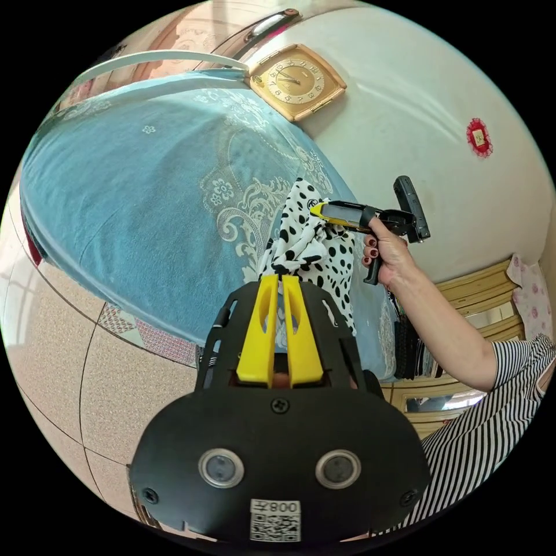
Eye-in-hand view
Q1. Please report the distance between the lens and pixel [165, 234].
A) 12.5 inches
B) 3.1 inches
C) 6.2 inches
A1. C

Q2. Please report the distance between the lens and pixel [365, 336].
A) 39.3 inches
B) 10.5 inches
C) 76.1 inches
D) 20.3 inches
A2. D

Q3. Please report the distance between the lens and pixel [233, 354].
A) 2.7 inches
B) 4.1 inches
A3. A

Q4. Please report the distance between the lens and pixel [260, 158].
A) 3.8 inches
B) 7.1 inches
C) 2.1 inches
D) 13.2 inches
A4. D

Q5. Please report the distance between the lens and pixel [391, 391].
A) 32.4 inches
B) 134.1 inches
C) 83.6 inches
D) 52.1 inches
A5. D

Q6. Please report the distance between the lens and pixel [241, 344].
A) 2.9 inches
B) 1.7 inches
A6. A

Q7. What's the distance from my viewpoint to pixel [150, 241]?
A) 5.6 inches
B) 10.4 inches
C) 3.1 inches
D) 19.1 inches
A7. A

